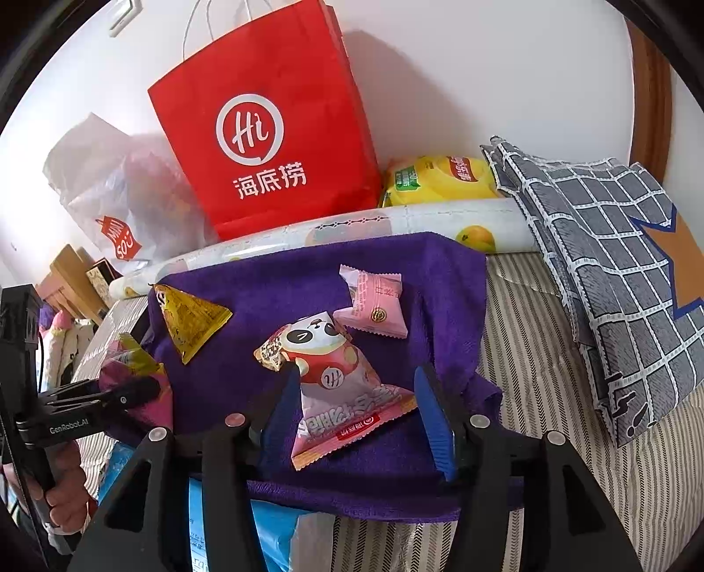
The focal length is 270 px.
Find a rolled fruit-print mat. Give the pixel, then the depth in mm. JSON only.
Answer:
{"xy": [396, 220], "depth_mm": 240}

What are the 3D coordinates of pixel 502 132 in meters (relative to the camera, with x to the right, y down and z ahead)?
(0.200, -0.231, 0.282)

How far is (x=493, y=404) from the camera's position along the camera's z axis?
118mm

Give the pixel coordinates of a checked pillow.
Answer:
[594, 264]

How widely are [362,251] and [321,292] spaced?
0.169ft

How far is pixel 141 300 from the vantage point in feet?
1.119

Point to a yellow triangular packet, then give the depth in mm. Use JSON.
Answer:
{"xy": [194, 321], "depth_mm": 229}

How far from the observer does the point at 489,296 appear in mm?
209

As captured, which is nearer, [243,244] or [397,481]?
[397,481]

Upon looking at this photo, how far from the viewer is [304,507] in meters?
0.096

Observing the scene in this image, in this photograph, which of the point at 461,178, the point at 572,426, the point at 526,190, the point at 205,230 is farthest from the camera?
the point at 205,230

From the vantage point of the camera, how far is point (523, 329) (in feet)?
0.588

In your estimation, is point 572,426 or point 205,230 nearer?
point 572,426

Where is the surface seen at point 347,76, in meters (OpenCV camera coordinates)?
(-0.009, -0.205, 0.187)

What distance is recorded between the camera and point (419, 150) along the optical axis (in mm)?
325

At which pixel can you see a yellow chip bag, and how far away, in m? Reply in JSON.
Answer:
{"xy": [440, 181], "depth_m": 0.277}

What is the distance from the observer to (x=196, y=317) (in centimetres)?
23.2

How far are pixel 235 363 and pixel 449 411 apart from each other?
7.49 inches

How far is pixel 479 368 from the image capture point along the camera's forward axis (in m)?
0.169

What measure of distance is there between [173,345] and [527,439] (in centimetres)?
30.7

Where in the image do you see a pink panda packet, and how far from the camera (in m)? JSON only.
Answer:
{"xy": [335, 396], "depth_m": 0.130}

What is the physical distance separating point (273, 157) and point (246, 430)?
0.265m

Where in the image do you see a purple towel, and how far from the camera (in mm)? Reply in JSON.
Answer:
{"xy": [264, 273], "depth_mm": 262}
